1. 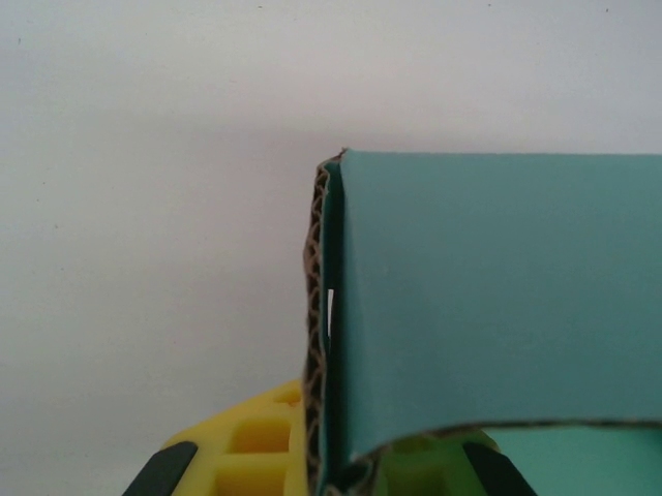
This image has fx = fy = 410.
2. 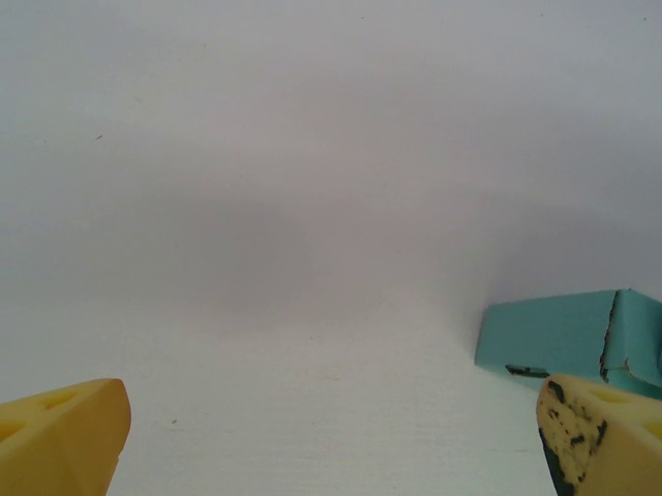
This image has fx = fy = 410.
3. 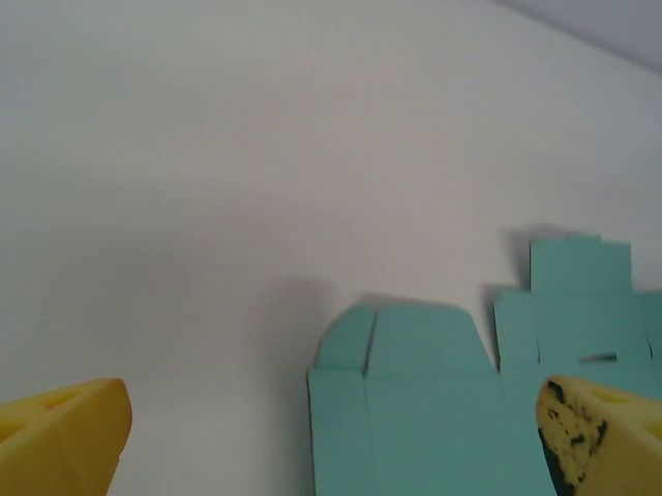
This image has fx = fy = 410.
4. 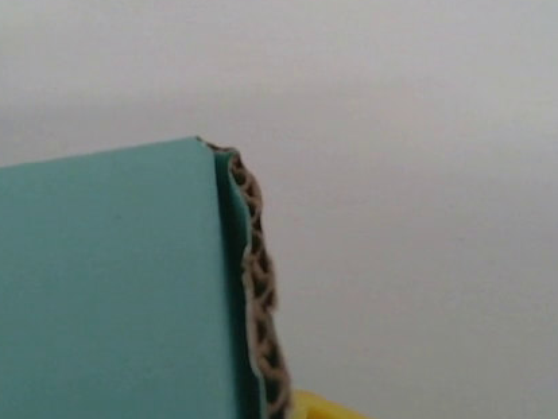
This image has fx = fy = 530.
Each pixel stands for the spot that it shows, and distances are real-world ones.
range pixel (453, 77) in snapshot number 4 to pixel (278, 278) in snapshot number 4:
0.092 m
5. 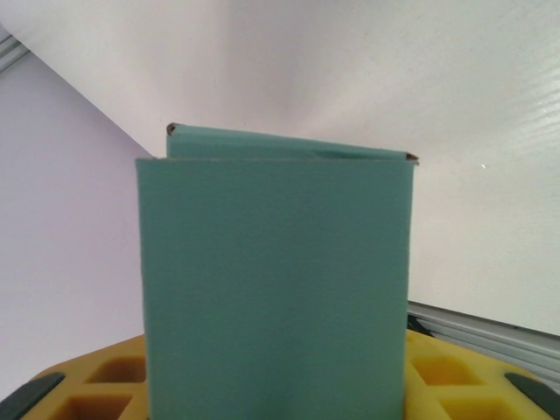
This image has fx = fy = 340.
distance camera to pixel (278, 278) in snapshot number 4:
0.154 m
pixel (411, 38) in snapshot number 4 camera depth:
0.186 m
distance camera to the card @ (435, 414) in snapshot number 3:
0.220 m
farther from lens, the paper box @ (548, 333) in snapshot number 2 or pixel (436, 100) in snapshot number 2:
pixel (436, 100) in snapshot number 2
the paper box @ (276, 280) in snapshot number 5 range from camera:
0.055 m
